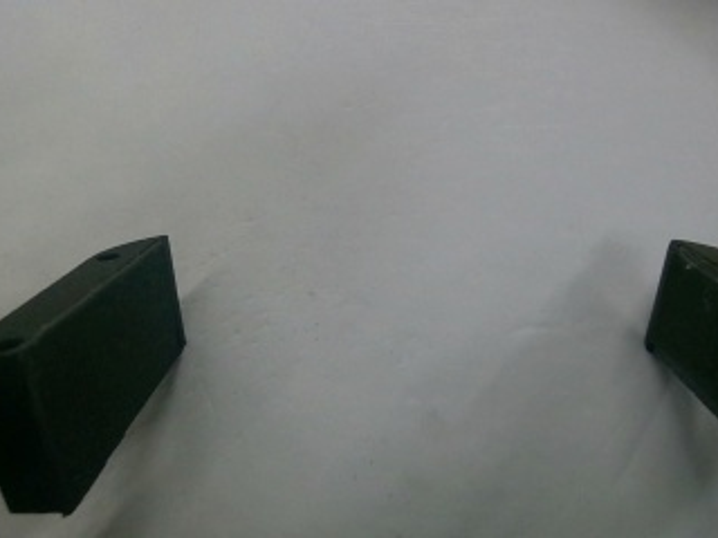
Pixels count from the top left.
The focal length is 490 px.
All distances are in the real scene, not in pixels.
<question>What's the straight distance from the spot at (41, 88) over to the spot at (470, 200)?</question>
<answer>11.1 centimeters</answer>
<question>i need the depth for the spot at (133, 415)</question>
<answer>7.5 centimeters</answer>
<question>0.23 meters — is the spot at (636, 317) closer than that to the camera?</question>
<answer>yes</answer>
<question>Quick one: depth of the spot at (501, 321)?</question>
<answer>9.9 centimeters</answer>
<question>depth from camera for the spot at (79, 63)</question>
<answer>13.0 centimeters</answer>
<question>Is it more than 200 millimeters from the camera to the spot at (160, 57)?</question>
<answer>no</answer>
